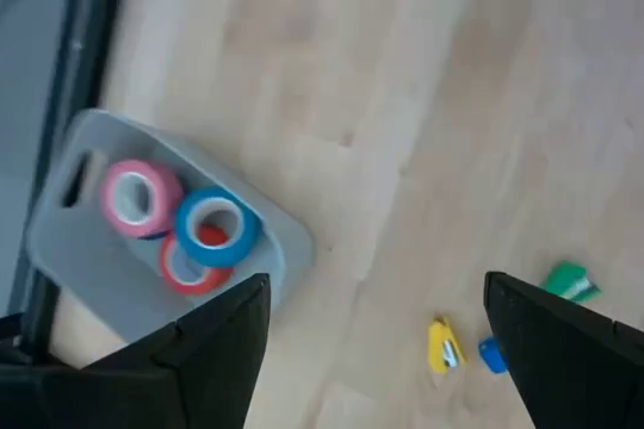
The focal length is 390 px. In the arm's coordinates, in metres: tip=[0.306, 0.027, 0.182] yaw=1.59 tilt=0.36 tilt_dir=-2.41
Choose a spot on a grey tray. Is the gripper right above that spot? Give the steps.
Grey tray: at (278, 243)
Going straight down, the gripper lands at: (415, 224)
Offset right in the picture: about -0.080 m
Offset up in the picture: about -0.006 m
Picture right, in the arm's axes = (cos(yaw), sin(yaw)) = (cos(1.59), sin(1.59)) = (-0.019, 1.000)
Picture up, in the arm's axes = (-sin(yaw), cos(yaw)) = (-1.000, -0.019)
Move = offset right * picture right + offset up * picture up = -0.080 * (-0.019, 1.000) + (-0.006) * (-1.000, -0.019) = (0.008, -0.080) m
Goal = tip + move = (0.306, 0.027) + (0.008, -0.080) = (0.314, -0.053) m
Length of the move = sqrt(0.008^2 + (-0.080)^2) = 0.080 m
Lined up (within 0.02 m)? 0.080 >= 0.02, so no
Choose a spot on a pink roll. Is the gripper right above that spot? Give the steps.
Pink roll: at (138, 196)
Going straight down, the gripper lands at: (415, 224)
Offset right in the picture: about -0.215 m
Offset up in the picture: about 0.023 m
Picture right, in the arm's axes = (cos(yaw), sin(yaw)) = (cos(1.59), sin(1.59)) = (-0.019, 1.000)
Picture up, in the arm's axes = (-sin(yaw), cos(yaw)) = (-1.000, -0.019)
Move = offset right * picture right + offset up * picture up = -0.215 * (-0.019, 1.000) + 0.023 * (-1.000, -0.019) = (-0.019, -0.215) m
Goal = tip + move = (0.306, 0.027) + (-0.019, -0.215) = (0.287, -0.188) m
Length of the move = sqrt((-0.019)^2 + (-0.215)^2) = 0.216 m
Lined up (within 0.02 m)? 0.216 >= 0.02, so no
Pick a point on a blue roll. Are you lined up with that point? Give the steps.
Blue roll: at (214, 227)
Going straight down, the gripper lands at: (415, 224)
Offset right in the picture: about -0.170 m
Offset up in the picture: about -0.005 m
Picture right, in the arm's axes = (cos(yaw), sin(yaw)) = (cos(1.59), sin(1.59)) = (-0.019, 1.000)
Picture up, in the arm's axes = (-sin(yaw), cos(yaw)) = (-1.000, -0.019)
Move = offset right * picture right + offset up * picture up = -0.170 * (-0.019, 1.000) + (-0.005) * (-1.000, -0.019) = (0.008, -0.170) m
Goal = tip + move = (0.306, 0.027) + (0.008, -0.170) = (0.314, -0.143) m
Length of the move = sqrt(0.008^2 + (-0.170)^2) = 0.170 m
Lined up (within 0.02 m)? 0.170 >= 0.02, so no
